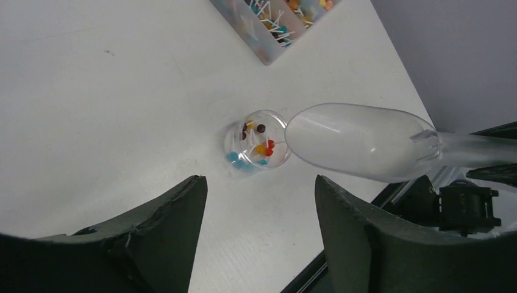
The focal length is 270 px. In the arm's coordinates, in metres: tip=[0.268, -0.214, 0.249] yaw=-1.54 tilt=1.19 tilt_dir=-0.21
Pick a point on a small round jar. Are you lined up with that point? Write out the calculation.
Small round jar: at (257, 151)
Spot straight below the gripper: (171, 200)
Gap right in the picture ≈ 0.107 m
Gap up in the picture ≈ 0.072 m
Picture right, in the arm's axes = (cos(yaw), sin(yaw)) = (cos(-1.54), sin(-1.54)) = (0.031, -1.000)
Picture up, in the arm's axes = (-sin(yaw), cos(yaw)) = (1.000, 0.031)
Move = gap right * picture right + gap up * picture up = 0.107 * (0.031, -1.000) + 0.072 * (1.000, 0.031) = (0.075, -0.105) m
New position = tip + move = (0.268, -0.214) + (0.075, -0.105) = (0.343, -0.319) m
Distance to move = sqrt(0.075^2 + (-0.105)^2) = 0.129 m
Lined up (within 0.02 m)? 0.129 >= 0.02, so no
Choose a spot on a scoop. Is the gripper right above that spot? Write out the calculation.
Scoop: at (372, 143)
Spot straight below the gripper: (171, 200)
Gap right in the picture ≈ 0.091 m
Gap up in the picture ≈ 0.033 m
Picture right, in the arm's axes = (cos(yaw), sin(yaw)) = (cos(-1.54), sin(-1.54)) = (0.031, -1.000)
Picture up, in the arm's axes = (-sin(yaw), cos(yaw)) = (1.000, 0.031)
Move = gap right * picture right + gap up * picture up = 0.091 * (0.031, -1.000) + 0.033 * (1.000, 0.031) = (0.036, -0.090) m
New position = tip + move = (0.268, -0.214) + (0.036, -0.090) = (0.304, -0.304) m
Distance to move = sqrt(0.036^2 + (-0.090)^2) = 0.097 m
Lined up (within 0.02 m)? 0.097 >= 0.02, so no
